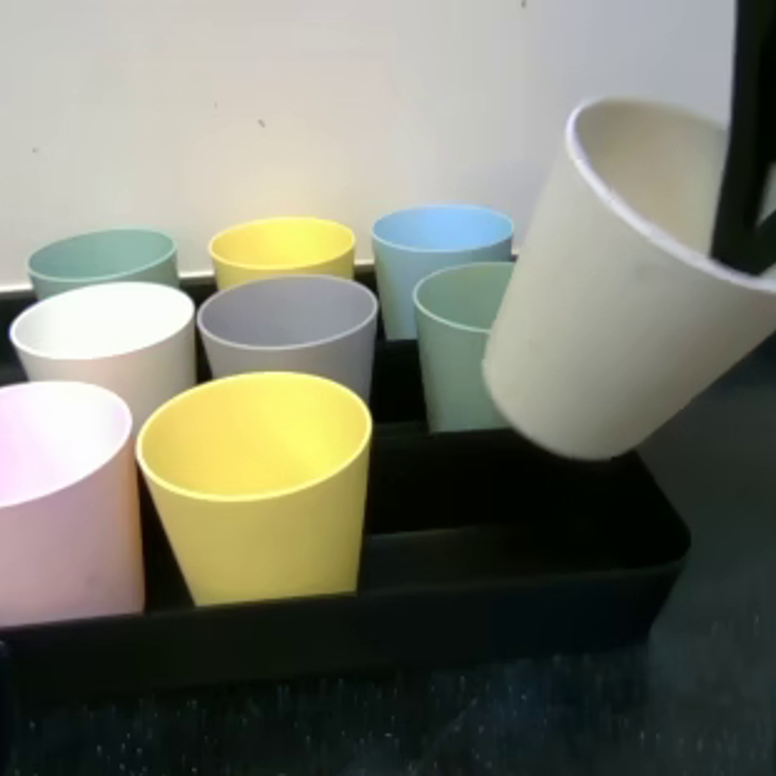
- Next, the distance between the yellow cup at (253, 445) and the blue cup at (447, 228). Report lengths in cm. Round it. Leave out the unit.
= 23
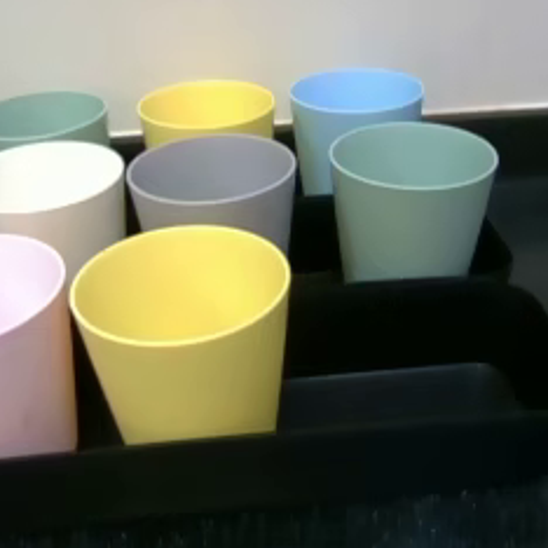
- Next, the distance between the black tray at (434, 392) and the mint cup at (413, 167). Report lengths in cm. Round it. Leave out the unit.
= 11
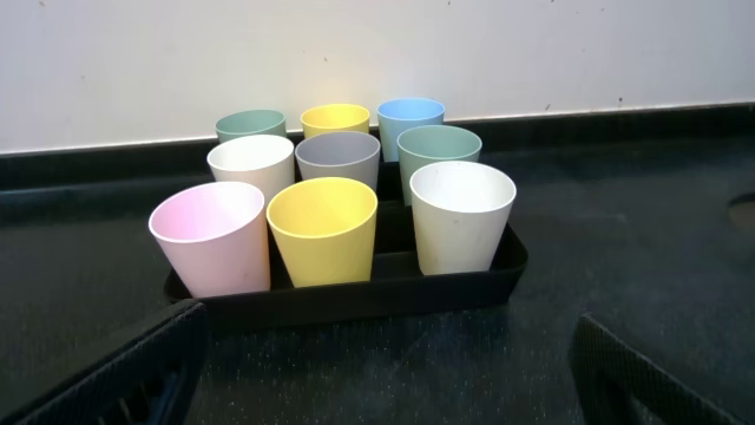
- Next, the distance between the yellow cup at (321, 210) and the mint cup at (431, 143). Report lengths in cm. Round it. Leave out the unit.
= 14
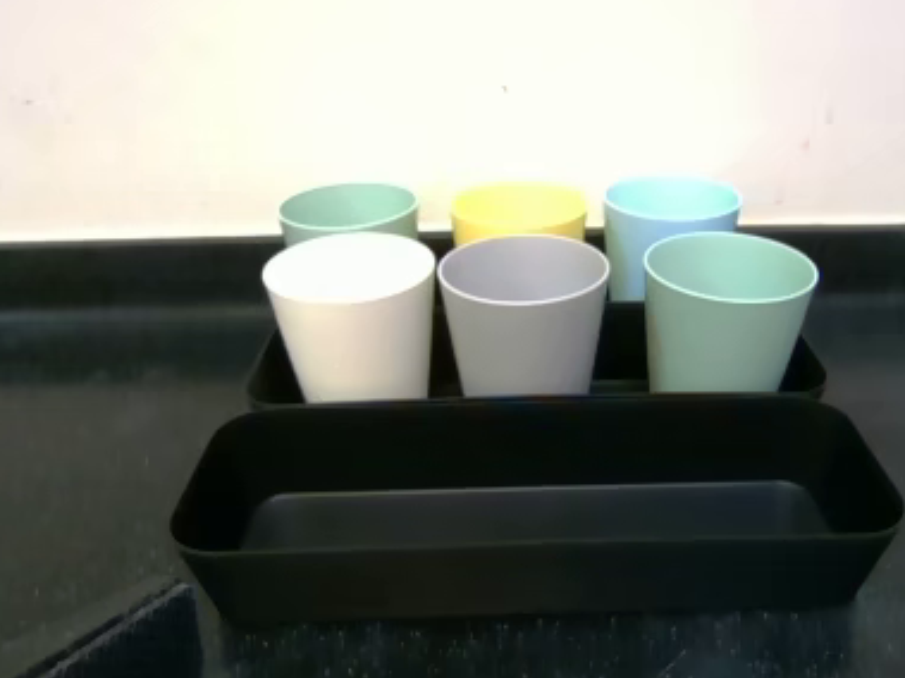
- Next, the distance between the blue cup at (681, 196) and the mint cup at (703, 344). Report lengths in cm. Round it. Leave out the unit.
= 17
